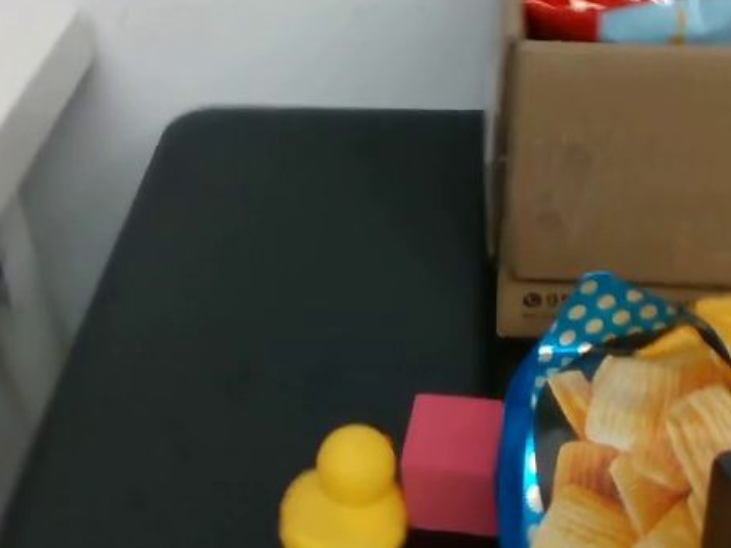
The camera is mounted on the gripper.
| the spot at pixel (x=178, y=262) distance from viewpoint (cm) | 49 |
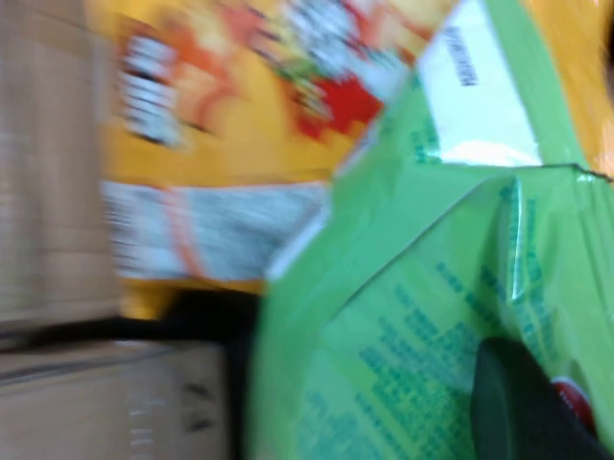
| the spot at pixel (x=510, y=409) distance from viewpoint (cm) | 9 |
